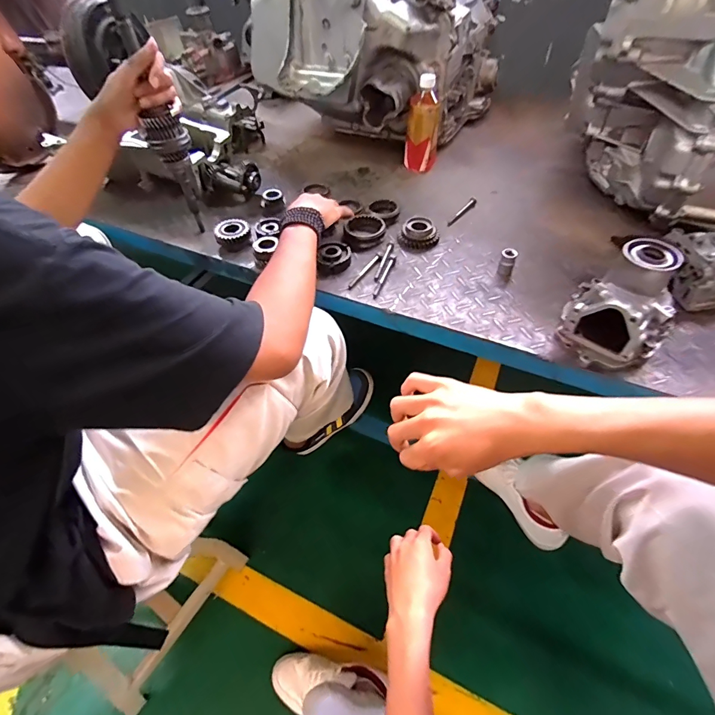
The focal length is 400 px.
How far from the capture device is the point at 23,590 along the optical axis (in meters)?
0.478

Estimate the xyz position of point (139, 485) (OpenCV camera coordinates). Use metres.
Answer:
(-0.286, 0.168, 0.520)

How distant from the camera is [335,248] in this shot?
0.710m

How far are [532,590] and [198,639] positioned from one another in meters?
0.817

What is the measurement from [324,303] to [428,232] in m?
0.244

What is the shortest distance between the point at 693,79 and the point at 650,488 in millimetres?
592

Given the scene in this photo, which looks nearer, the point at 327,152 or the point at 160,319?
the point at 160,319

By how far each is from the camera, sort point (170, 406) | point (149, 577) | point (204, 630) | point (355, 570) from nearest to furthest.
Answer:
1. point (170, 406)
2. point (149, 577)
3. point (204, 630)
4. point (355, 570)

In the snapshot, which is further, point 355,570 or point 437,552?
point 355,570

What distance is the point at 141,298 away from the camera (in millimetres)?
364

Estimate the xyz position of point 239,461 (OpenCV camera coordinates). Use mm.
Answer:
(-168, 147, 563)

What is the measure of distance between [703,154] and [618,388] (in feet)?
1.276

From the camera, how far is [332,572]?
49.43 inches

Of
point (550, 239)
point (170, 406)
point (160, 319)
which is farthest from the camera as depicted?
point (550, 239)

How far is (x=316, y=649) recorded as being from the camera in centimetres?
91.1

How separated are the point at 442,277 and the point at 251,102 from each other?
34.06 inches

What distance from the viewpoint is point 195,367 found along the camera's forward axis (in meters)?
0.428

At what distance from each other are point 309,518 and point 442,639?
529 mm

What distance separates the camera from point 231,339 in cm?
42.9

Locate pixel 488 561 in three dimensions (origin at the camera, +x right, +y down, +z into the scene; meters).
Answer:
(0.326, 0.508, 0.988)

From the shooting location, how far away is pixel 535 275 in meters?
0.700

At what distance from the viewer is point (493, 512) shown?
1035 mm
